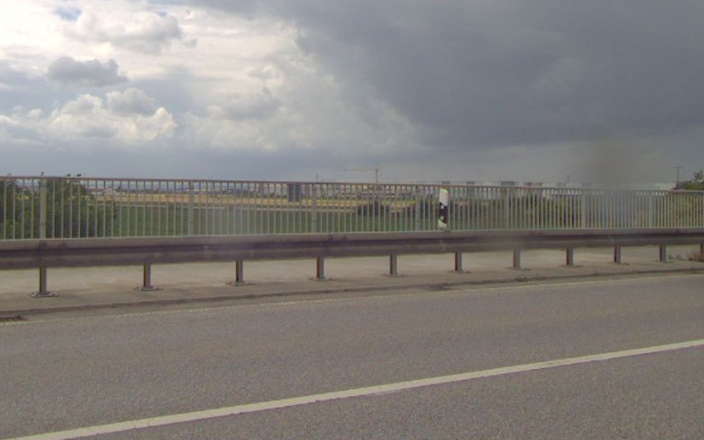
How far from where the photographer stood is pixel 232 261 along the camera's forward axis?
35.9ft

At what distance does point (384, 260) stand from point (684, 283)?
14.0 ft

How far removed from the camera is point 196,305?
28.6 feet

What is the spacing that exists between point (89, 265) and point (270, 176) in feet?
13.2

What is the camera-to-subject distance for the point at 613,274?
535 inches

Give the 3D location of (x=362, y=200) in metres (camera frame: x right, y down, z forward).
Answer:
(0.15, -0.36, 15.75)

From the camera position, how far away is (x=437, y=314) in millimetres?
8994

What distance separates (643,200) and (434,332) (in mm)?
14716

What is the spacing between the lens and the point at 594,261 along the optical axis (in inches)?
587

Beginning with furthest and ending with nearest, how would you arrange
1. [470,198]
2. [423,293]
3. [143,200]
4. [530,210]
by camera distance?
[530,210], [470,198], [143,200], [423,293]

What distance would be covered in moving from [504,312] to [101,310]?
169 inches

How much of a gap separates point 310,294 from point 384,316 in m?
1.52

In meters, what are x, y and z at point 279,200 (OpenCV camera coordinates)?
(-1.30, -0.31, 14.60)

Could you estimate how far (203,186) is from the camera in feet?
44.4

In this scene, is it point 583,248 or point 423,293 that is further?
point 583,248

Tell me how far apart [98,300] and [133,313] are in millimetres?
882

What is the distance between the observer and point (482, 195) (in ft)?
58.5

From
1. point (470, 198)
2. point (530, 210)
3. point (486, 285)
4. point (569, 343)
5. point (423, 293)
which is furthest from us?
point (530, 210)

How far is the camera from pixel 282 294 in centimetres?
975

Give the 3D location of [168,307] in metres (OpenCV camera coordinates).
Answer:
(-1.92, 0.88, 8.59)

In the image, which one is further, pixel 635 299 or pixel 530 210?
pixel 530 210

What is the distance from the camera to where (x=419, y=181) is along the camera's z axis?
16.7 m
